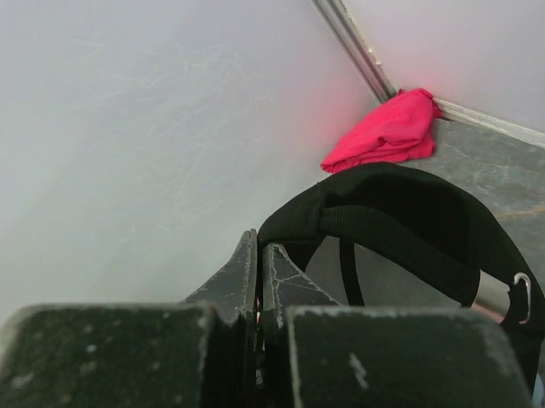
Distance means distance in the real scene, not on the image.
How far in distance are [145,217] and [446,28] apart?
0.579 m

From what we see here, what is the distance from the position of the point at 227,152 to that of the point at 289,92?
0.167 meters

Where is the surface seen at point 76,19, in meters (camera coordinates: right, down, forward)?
(-0.285, -0.268, 0.500)

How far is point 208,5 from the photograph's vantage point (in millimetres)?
560

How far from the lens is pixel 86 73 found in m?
0.534

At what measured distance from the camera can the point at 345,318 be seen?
0.034 metres

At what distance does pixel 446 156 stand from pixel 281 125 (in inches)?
12.02

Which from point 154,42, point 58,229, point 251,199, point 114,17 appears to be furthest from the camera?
point 251,199

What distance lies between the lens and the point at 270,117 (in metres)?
0.687

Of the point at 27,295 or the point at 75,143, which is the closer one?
the point at 75,143

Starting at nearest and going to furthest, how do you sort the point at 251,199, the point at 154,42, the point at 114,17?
the point at 114,17
the point at 154,42
the point at 251,199

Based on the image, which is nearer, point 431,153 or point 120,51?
point 120,51

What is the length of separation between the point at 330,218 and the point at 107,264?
2.158 ft

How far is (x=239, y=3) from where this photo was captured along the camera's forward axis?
57.8 cm

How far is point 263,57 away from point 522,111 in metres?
0.410

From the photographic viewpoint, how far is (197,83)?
60.6 centimetres

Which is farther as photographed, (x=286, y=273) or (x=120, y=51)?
(x=120, y=51)

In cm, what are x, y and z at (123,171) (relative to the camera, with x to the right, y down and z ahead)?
(-26.5, -5.8, 61.9)

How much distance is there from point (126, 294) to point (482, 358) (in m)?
0.788

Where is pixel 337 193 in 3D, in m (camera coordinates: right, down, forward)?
(0.027, -0.004, 0.145)

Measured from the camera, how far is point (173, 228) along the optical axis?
0.707 meters

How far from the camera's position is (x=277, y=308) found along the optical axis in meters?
0.073

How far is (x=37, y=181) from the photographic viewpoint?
0.570 m
